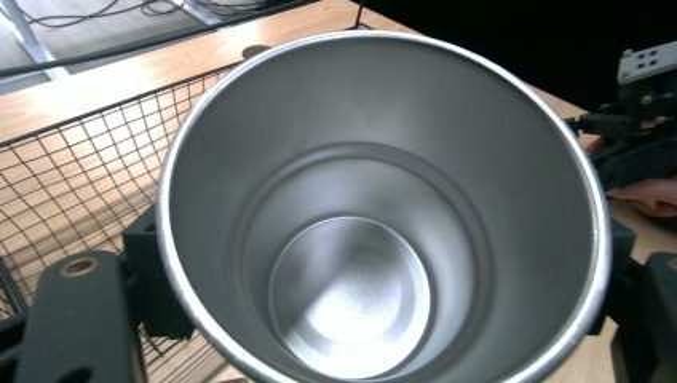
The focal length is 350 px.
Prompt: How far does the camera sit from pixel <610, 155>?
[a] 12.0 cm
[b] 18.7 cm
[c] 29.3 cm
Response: c

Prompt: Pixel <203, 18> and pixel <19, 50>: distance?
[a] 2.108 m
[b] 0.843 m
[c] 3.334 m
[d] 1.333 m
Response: b

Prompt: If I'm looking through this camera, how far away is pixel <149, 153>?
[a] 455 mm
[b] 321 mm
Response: b

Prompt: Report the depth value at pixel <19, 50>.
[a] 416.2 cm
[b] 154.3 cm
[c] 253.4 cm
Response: b

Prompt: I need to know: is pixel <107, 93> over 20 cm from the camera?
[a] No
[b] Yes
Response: b

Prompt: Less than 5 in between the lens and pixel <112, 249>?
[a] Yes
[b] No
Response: b

